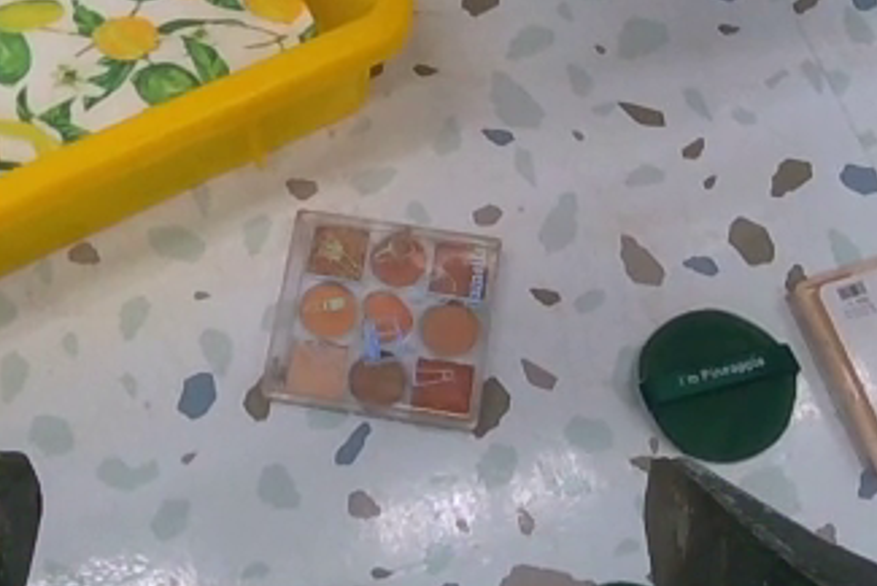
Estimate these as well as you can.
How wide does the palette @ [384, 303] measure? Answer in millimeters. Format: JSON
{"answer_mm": 70}
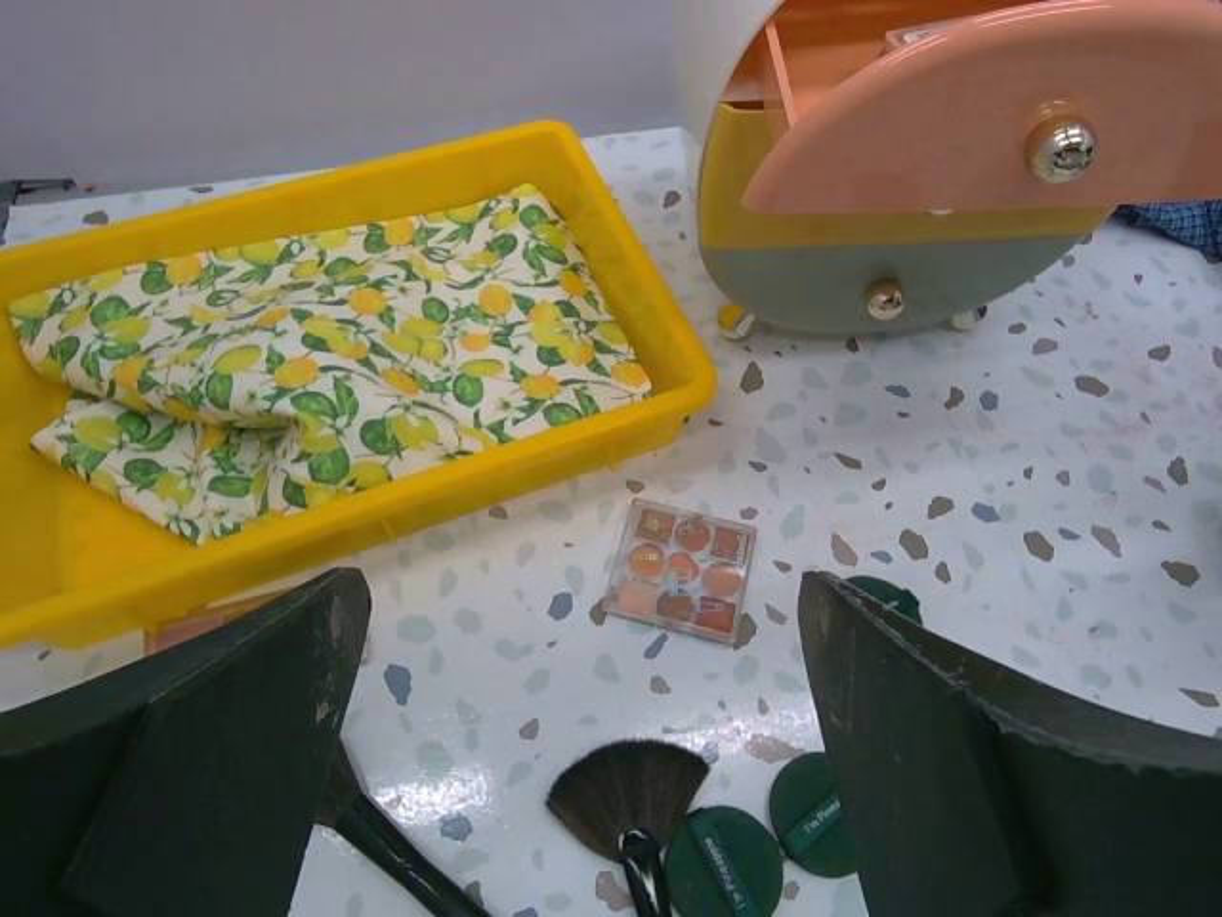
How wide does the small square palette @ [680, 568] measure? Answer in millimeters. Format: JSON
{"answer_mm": 69}
